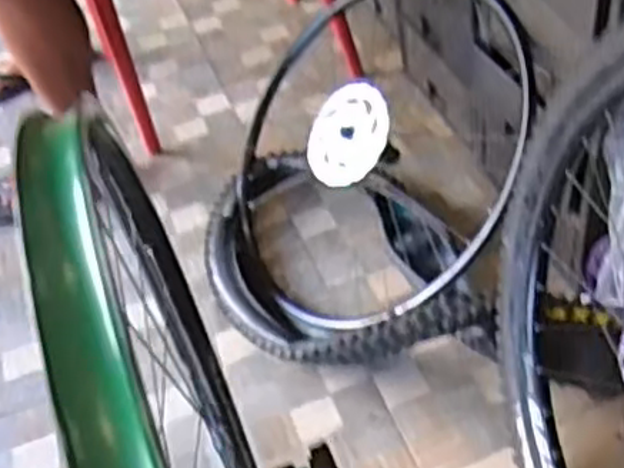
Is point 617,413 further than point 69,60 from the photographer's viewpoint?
No

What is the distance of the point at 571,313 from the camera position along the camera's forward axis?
3.934 feet

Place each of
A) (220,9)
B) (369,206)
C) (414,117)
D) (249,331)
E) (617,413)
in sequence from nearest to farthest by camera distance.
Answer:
(617,413), (249,331), (369,206), (414,117), (220,9)

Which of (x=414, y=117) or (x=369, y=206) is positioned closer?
(x=369, y=206)

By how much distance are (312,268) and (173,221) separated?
33.7cm

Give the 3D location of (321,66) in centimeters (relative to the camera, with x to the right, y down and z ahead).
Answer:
(2.1, -33.9, 177.5)

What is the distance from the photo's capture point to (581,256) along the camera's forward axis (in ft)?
4.17

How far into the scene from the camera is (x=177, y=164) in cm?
181.6

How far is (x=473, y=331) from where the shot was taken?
1280 millimetres

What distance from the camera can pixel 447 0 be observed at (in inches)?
57.44

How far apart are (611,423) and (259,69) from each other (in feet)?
3.89

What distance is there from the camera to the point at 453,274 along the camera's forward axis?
1230 millimetres

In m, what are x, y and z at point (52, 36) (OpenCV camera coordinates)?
(-0.449, -0.344, 1.566)

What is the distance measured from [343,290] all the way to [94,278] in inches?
42.47

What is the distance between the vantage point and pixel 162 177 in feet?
5.87

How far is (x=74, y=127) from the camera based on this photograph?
46.4 centimetres

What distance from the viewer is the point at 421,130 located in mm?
1708

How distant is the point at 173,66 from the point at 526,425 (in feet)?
4.20

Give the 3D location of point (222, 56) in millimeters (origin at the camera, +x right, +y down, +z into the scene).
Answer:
(-207, -413, 2062)

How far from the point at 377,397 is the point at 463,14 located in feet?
2.07

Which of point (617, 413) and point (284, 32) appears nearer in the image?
point (617, 413)

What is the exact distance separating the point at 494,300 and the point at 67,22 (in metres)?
0.91

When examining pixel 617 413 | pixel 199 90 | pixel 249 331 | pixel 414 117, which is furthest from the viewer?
pixel 199 90
